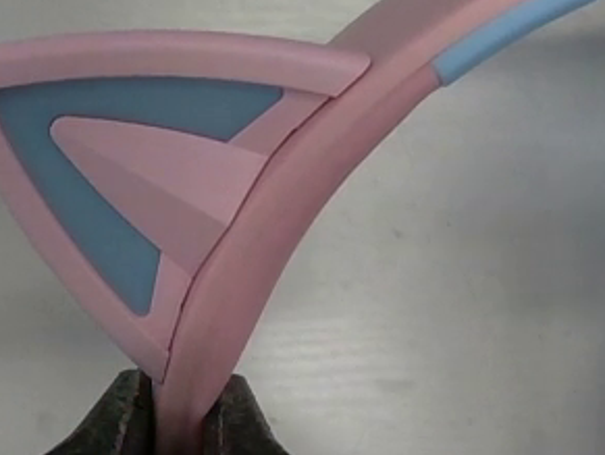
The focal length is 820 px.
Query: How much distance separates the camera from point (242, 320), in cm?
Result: The depth is 11.9 centimeters.
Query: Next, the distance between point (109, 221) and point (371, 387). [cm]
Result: Around 14.2 centimeters, point to point.
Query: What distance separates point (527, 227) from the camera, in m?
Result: It's about 0.234 meters away.
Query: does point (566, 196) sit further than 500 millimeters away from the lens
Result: no
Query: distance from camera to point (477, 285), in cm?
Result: Approximately 23.5 centimeters.
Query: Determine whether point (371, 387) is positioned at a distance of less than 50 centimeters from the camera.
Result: yes
